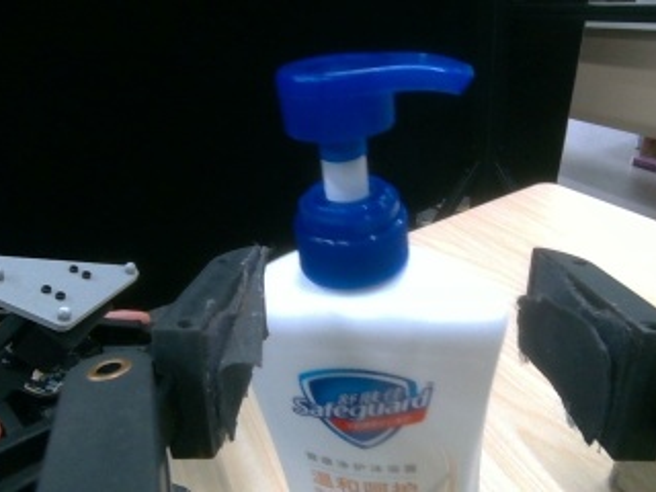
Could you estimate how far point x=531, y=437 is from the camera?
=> 30.4 centimeters.
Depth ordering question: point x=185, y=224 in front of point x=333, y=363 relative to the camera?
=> No.
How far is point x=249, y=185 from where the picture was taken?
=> 131.3 centimeters.
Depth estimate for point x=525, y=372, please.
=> 35.3 centimeters.
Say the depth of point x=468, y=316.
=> 13.5 centimeters.
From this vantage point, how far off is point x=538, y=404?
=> 32.6 centimeters.
